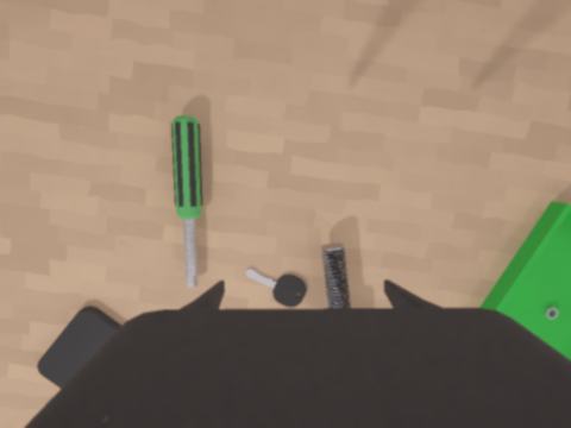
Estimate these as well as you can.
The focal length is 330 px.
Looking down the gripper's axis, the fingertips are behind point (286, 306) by 11 cm.
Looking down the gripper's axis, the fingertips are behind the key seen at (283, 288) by 11 cm.
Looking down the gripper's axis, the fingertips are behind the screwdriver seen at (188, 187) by 10 cm.
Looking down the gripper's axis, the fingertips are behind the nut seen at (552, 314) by 11 cm.
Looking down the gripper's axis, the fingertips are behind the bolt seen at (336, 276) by 9 cm.
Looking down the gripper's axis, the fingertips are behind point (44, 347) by 11 cm.
